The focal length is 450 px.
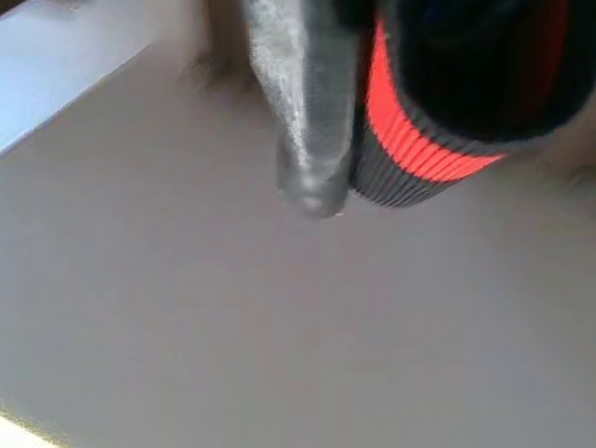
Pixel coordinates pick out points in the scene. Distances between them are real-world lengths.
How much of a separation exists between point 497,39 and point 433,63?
0.011 m

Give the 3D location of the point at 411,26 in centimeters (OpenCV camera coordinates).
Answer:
(2.0, -3.5, 7.8)

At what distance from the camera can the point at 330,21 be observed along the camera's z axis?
0.094 meters

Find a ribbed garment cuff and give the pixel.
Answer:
(439, 135)

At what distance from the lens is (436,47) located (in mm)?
78

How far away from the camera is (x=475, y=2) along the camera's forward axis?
7.5cm

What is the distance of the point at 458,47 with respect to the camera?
7.7 centimetres

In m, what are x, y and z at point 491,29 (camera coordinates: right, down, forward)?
(0.033, -0.034, 0.075)

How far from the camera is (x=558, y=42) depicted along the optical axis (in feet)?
0.232

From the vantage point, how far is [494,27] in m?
0.075

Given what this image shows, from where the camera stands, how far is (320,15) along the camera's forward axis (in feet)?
0.308

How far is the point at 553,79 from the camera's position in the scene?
7.2 cm
